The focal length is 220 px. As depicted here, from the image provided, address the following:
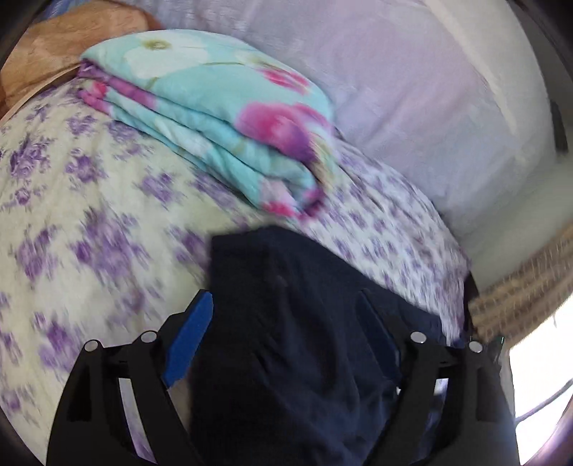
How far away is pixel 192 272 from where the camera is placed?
181 mm

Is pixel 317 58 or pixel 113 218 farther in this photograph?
pixel 317 58

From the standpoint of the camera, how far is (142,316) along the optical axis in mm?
134

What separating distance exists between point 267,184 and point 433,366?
0.242 metres

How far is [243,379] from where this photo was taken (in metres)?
0.145

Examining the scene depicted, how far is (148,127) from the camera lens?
0.690ft

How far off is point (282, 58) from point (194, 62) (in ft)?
1.080

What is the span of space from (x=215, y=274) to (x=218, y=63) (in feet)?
0.989

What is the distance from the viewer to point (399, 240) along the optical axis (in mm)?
613

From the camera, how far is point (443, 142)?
533 millimetres

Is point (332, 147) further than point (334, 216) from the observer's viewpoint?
No

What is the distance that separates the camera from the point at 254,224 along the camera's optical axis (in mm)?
261

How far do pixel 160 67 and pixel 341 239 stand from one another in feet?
1.326

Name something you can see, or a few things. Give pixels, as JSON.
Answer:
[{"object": "bed", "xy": [89, 214]}]

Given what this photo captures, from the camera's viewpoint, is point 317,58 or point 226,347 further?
point 317,58

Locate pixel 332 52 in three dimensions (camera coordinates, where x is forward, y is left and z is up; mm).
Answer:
(409, -129, 471)

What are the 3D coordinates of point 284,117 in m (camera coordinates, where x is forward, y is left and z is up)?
(0.239, -0.003, 0.144)

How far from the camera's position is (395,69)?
42.0 centimetres
